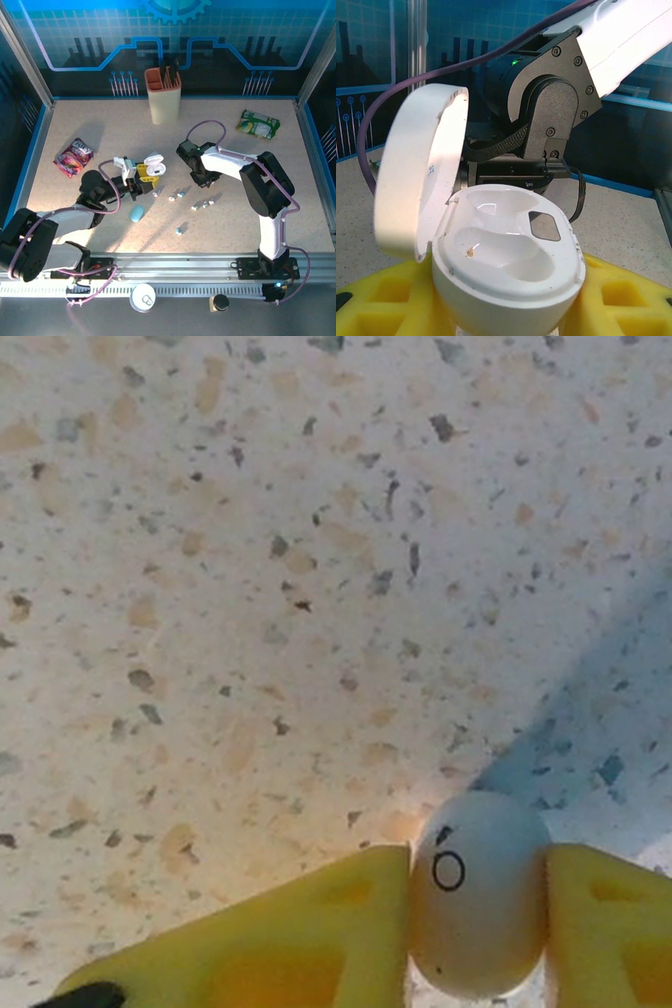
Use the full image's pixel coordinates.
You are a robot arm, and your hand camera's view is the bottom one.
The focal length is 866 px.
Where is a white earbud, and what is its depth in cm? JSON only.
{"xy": [479, 894], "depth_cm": 8.6}
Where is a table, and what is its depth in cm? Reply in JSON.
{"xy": [421, 365], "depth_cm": 8.2}
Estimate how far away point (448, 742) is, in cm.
9.7
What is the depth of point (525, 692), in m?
0.10
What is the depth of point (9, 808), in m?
0.08
